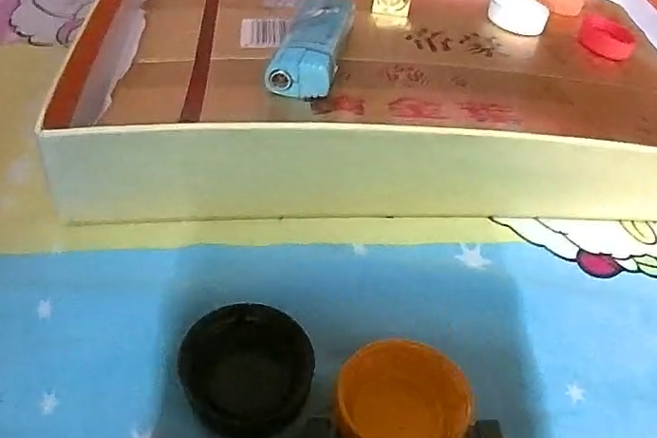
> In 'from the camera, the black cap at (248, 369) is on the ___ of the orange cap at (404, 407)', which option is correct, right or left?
Left.
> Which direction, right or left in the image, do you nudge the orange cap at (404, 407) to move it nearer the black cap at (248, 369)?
Left.
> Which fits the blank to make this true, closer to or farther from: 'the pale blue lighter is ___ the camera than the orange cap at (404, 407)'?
Farther from.
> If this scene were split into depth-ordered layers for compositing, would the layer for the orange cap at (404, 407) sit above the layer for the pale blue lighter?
Yes.
